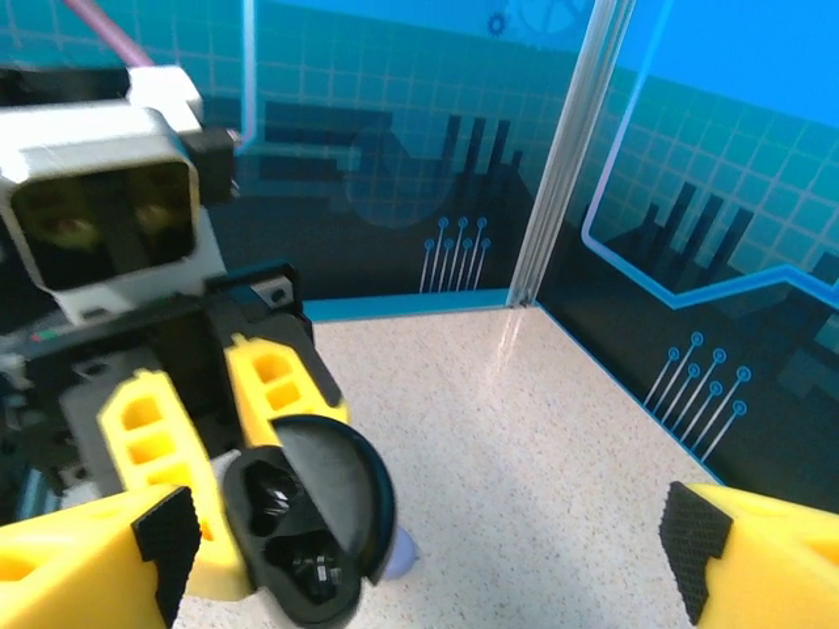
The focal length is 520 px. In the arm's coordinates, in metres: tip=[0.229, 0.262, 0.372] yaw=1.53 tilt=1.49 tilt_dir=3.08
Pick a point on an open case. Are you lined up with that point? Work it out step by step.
Open case: at (295, 537)
Where the gripper would land, going straight down: below the image
Error right in the image ≈ -0.026 m
Error up in the image ≈ 0.016 m
Image right, in the arm's axes = (cos(yaw), sin(yaw)) = (cos(1.53), sin(1.53)) = (0.041, 0.999)
Image up, in the arm's axes = (-sin(yaw), cos(yaw)) = (-0.999, 0.041)
Move = error right * image right + error up * image up = -0.026 * (0.041, 0.999) + 0.016 * (-0.999, 0.041) = (-0.017, -0.025) m
New position = tip + move = (0.229, 0.262) + (-0.017, -0.025) = (0.212, 0.237) m
Length of the move = sqrt((-0.017)^2 + (-0.025)^2) = 0.030 m
Lined up (within 0.02 m)? 0.030 >= 0.02, so no
